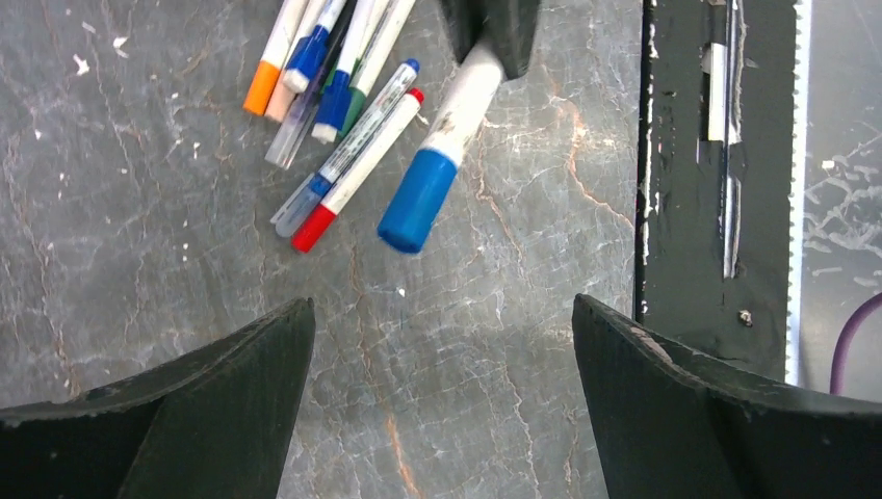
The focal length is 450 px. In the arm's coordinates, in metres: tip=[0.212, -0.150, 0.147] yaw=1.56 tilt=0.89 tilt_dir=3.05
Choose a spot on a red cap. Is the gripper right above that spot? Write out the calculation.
Red cap: pixel (319, 218)
Where the gripper would land: (421, 281)
Offset right in the picture ≈ -0.061 m
Offset up in the picture ≈ 0.038 m
Picture right, in the arm's axes = (cos(yaw), sin(yaw)) = (cos(1.56), sin(1.56)) = (0.011, 1.000)
Picture up, in the arm's axes = (-sin(yaw), cos(yaw)) = (-1.000, 0.011)
Move = offset right × picture right + offset up × picture up = -0.061 × (0.011, 1.000) + 0.038 × (-1.000, 0.011) = (-0.039, -0.061) m
New position = tip + move = (0.212, -0.150) + (-0.039, -0.061) = (0.173, -0.211) m
Length of the move = √((-0.039)² + (-0.061)²) = 0.072 m
Lined up (within 0.02 m)? 0.072 ≥ 0.02, so no
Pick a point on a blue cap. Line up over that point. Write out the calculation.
Blue cap: pixel (412, 212)
Where the gripper would land: (421, 281)
Offset right in the picture ≈ -0.010 m
Offset up in the picture ≈ 0.030 m
Picture right, in the arm's axes = (cos(yaw), sin(yaw)) = (cos(1.56), sin(1.56)) = (0.011, 1.000)
Picture up, in the arm's axes = (-sin(yaw), cos(yaw)) = (-1.000, 0.011)
Move = offset right × picture right + offset up × picture up = -0.010 × (0.011, 1.000) + 0.030 × (-1.000, 0.011) = (-0.030, -0.010) m
New position = tip + move = (0.212, -0.150) + (-0.030, -0.010) = (0.182, -0.160) m
Length of the move = √((-0.030)² + (-0.010)²) = 0.032 m
Already lined up (within 0.02 m)? 0.032 ≥ 0.02, so no
